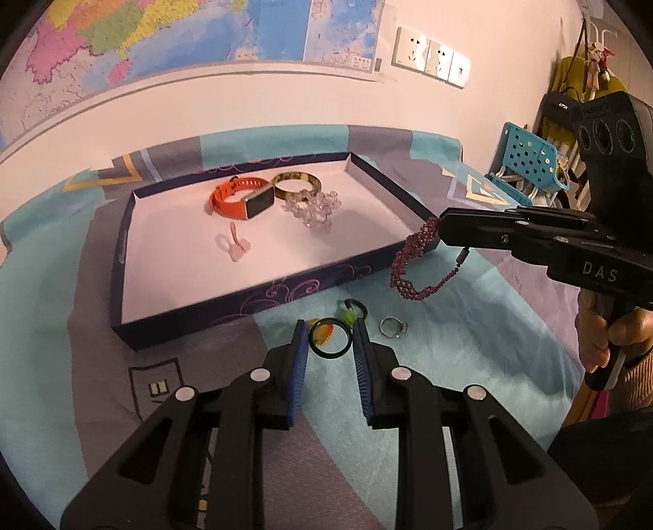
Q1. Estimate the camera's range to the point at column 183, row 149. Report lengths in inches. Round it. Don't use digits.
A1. eleven inches

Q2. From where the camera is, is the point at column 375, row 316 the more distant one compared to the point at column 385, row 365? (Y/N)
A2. Y

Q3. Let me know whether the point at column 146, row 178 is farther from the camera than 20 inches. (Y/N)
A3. N

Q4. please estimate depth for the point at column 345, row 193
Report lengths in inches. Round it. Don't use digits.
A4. twelve inches

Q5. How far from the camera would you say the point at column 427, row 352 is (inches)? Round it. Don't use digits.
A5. seven inches

